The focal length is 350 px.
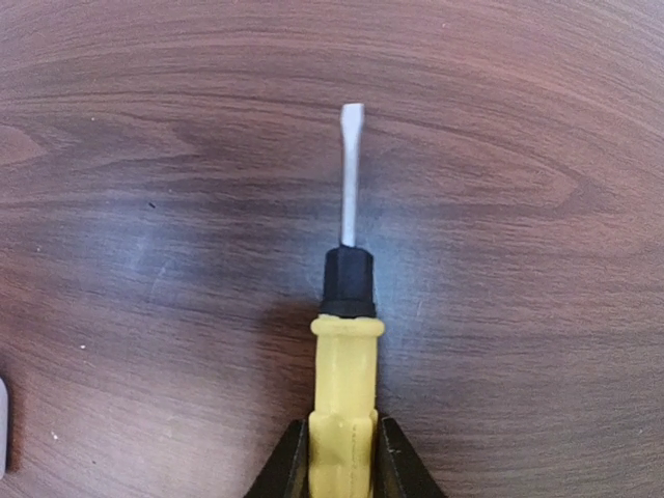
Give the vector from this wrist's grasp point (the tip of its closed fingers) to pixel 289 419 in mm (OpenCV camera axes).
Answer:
(-16, -3, 3)

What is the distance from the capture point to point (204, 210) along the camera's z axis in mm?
110

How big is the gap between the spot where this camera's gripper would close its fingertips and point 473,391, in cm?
4.2

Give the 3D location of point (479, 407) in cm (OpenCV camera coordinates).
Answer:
(4.4, 5.0, 9.5)

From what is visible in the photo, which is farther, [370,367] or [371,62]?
[371,62]

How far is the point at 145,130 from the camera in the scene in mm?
117

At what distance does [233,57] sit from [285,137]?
4.7 cm

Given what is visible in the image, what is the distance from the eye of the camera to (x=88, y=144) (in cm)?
11.7

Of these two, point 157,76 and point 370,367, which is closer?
point 370,367

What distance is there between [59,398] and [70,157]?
98mm

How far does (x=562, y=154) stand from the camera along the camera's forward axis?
0.11 meters

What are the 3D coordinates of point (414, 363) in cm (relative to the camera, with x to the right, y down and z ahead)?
(2.3, 3.5, 9.9)

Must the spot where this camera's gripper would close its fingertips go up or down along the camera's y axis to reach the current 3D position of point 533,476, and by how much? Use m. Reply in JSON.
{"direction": "down", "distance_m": 0.024}

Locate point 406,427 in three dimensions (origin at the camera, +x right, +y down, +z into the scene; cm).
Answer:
(2.1, 5.4, 9.5)

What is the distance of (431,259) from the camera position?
10.6 cm

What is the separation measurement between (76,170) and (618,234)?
21.9cm

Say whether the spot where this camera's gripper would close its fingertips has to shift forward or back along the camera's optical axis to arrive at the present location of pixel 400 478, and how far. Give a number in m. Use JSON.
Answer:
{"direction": "back", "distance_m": 0.031}

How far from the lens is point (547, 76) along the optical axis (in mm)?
122

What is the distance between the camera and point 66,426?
3.65 inches

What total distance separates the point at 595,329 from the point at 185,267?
142 millimetres

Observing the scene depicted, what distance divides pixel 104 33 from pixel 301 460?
0.21 metres

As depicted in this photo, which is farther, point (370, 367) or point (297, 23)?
point (297, 23)

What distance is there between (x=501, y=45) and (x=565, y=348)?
0.413ft

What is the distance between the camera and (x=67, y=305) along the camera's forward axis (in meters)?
0.10

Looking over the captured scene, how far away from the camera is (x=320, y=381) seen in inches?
3.35
